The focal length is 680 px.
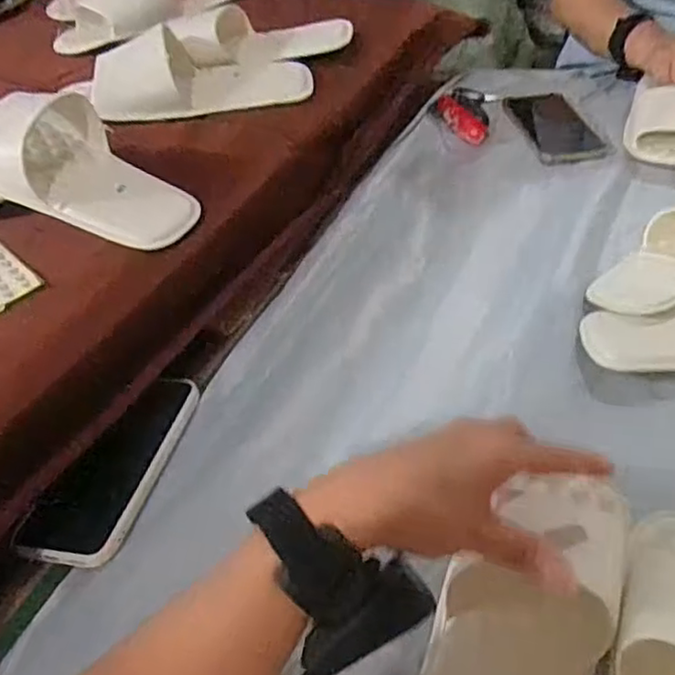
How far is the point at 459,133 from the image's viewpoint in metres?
0.81

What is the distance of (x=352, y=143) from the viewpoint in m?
0.73

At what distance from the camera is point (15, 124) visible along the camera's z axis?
52.5 centimetres

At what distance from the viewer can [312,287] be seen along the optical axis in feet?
2.09

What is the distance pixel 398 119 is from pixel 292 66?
17.8 centimetres

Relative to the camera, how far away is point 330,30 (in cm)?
76.6

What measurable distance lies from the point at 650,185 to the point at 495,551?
517 millimetres

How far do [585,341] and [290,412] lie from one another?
0.814 feet

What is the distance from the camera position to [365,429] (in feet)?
1.73

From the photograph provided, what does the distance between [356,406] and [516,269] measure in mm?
218

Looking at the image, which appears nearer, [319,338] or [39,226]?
[39,226]

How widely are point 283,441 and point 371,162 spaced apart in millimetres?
407

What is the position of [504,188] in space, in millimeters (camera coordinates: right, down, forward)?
(183, -163, 738)

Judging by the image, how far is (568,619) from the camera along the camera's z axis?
0.39 meters

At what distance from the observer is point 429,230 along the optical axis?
0.70m

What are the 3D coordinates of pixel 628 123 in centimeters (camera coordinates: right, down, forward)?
(33.9, -25.0, 78.6)

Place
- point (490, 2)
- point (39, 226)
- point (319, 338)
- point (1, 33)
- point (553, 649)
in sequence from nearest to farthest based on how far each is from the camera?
point (553, 649)
point (39, 226)
point (319, 338)
point (1, 33)
point (490, 2)

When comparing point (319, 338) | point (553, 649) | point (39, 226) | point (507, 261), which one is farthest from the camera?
point (507, 261)

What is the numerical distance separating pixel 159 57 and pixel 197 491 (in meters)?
0.43

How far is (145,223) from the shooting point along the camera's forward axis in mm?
535

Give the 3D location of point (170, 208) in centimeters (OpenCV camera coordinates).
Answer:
(-13.5, -10.5, 54.7)

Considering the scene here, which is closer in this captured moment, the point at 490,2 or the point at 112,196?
the point at 112,196

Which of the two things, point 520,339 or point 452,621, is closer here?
point 452,621
